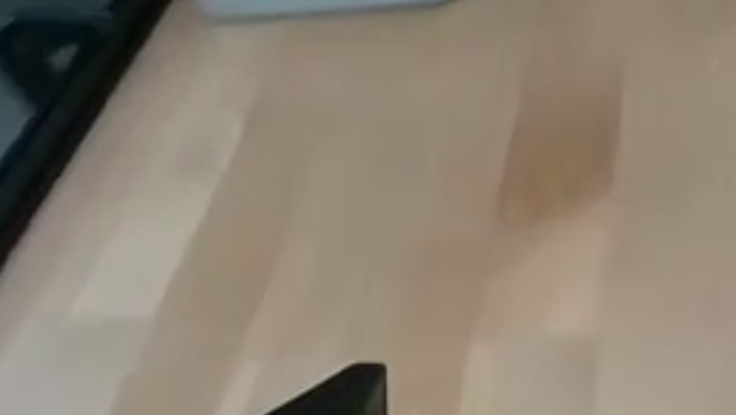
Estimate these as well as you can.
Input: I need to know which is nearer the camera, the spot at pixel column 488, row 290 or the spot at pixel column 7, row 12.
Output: The spot at pixel column 488, row 290 is closer to the camera.
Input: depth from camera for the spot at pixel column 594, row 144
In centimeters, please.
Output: The camera is 38.1cm from the spot at pixel column 594, row 144.
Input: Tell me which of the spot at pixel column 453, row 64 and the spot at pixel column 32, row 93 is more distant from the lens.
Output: The spot at pixel column 32, row 93, by depth.
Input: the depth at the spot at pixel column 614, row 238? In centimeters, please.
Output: Roughly 34.2cm.
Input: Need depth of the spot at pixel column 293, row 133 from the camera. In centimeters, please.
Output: The depth is 46.4cm.
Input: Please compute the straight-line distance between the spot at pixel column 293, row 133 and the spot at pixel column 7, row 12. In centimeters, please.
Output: About 266.6cm apart.
